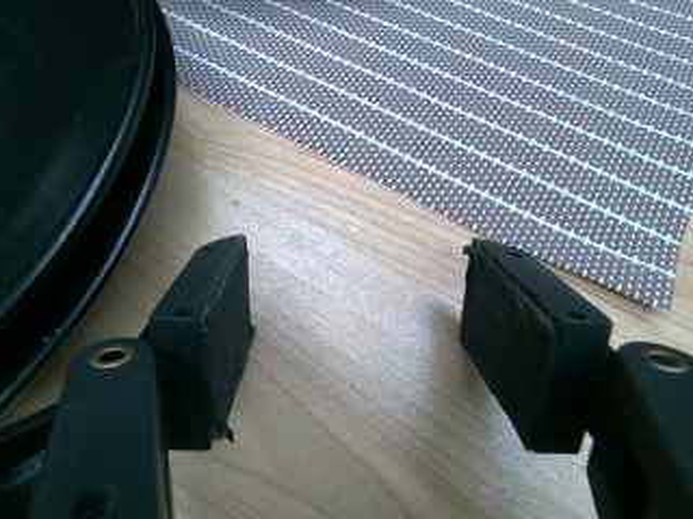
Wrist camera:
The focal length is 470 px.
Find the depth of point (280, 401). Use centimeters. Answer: ~10.0 cm
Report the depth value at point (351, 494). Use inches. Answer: ~3.6 in
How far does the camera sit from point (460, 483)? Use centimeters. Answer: ~9.4 cm
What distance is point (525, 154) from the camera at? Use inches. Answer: ~5.4 in
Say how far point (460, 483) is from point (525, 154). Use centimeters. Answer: ~9.1 cm
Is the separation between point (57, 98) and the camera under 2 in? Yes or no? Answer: No
